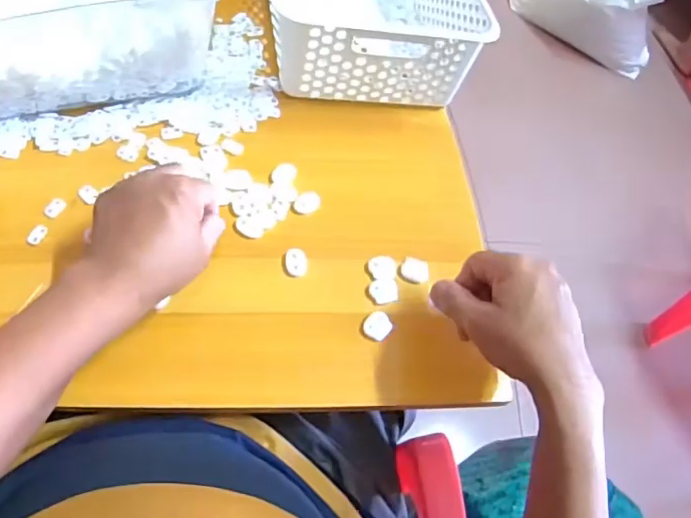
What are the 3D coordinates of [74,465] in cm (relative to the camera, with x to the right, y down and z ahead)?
(-18.1, 14.2, 37.7)

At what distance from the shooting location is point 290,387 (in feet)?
1.453

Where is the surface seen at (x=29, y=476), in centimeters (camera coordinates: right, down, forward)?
(-21.4, 15.1, 36.9)

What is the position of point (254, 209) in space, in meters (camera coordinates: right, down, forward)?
(-0.075, -0.041, 0.512)

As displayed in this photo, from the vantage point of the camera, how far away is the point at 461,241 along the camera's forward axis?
545mm

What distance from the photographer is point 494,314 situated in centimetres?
40.0

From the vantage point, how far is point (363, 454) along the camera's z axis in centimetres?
50.8

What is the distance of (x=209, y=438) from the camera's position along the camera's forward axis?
1.406 ft

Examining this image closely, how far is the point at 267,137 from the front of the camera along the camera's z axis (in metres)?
0.553

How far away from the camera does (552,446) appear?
0.368 m

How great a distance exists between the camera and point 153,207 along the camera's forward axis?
1.315ft

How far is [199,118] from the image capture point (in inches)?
21.65
